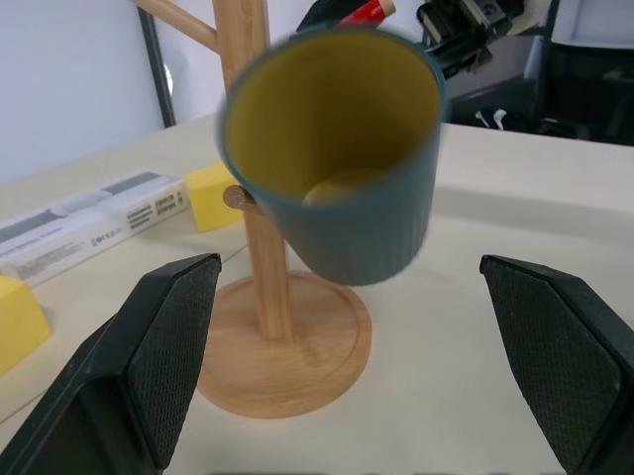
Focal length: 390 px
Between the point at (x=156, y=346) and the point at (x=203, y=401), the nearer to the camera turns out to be the point at (x=156, y=346).
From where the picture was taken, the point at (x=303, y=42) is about 0.143 m away.
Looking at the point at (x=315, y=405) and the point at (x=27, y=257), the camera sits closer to the point at (x=315, y=405).
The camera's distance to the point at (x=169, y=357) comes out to 0.070 m.
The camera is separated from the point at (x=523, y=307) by 0.082 m.
